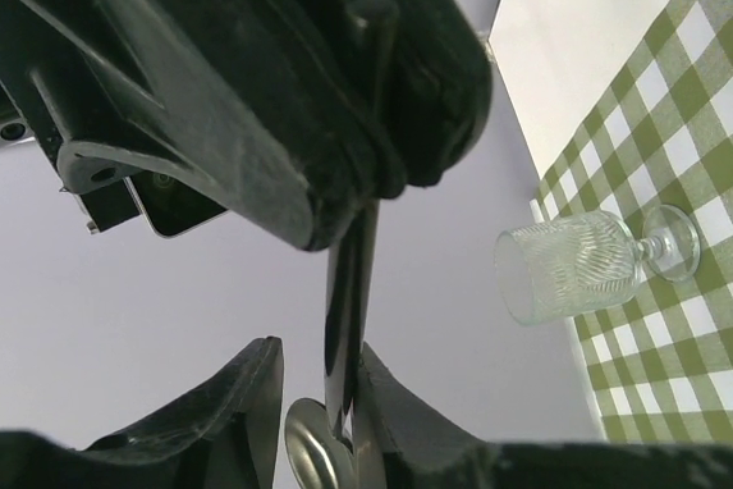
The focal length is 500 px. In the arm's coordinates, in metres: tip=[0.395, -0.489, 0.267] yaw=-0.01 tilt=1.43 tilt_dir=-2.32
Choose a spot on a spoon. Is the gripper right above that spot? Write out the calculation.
Spoon: at (321, 461)
Going straight down, the gripper lands: right of the picture
Error right in the picture: about 0.049 m (as if seen from straight overhead; perspective puts the point's pixel left of the landing spot)
Error up in the picture: about -0.027 m
Picture right, in the arm's axes = (cos(yaw), sin(yaw)) = (cos(-0.01), sin(-0.01)) = (1.000, -0.010)
Picture up, in the arm's axes = (-sin(yaw), cos(yaw)) = (0.010, 1.000)
Move = error right * picture right + error up * picture up = 0.049 * (1.000, -0.010) + (-0.027) * (0.010, 1.000) = (0.049, -0.027) m
New position = tip + move = (0.395, -0.489) + (0.049, -0.027) = (0.444, -0.516) m
Length of the move = sqrt(0.049^2 + (-0.027)^2) = 0.056 m
Lined up (within 0.02 m)? 0.056 >= 0.02, so no
